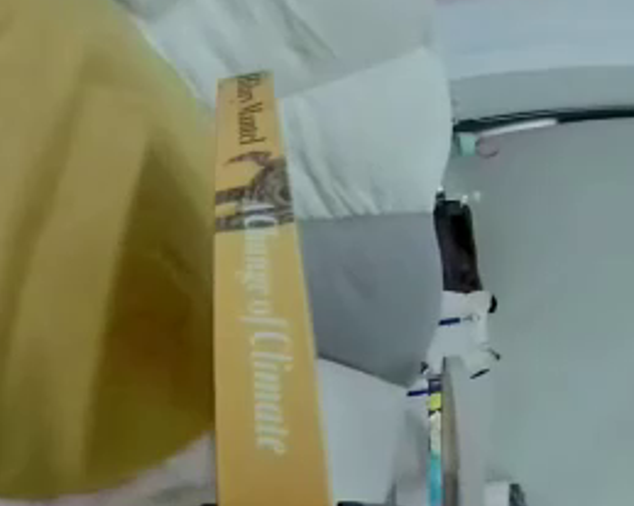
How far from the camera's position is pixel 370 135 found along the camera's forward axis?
0.45 meters

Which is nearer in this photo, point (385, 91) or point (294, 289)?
point (294, 289)

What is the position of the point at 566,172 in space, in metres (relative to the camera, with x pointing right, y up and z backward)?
(0.848, 0.303, -1.167)

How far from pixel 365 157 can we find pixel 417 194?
95 mm

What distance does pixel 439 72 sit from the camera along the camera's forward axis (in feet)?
1.57

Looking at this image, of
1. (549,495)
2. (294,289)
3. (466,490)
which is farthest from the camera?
(549,495)

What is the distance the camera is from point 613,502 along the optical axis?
33.62 inches

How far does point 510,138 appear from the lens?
49.11 inches

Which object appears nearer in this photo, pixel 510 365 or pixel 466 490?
pixel 466 490

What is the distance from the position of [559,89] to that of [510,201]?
39.1 centimetres

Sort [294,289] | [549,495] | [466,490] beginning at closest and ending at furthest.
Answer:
1. [294,289]
2. [466,490]
3. [549,495]

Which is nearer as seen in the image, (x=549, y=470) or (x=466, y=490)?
(x=466, y=490)

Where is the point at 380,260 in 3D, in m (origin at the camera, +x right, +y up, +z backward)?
(0.081, -0.008, -0.474)

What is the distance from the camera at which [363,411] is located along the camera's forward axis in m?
0.40

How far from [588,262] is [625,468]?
684mm

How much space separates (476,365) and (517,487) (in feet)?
1.51

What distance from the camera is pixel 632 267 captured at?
103.4 cm

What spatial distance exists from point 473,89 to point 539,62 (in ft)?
0.76

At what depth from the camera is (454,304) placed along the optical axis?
973mm

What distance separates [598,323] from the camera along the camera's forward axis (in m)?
1.03

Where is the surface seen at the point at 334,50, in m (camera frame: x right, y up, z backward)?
(0.020, 0.217, -0.385)

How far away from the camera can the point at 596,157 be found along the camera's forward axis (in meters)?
1.15

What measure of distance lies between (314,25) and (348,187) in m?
0.18
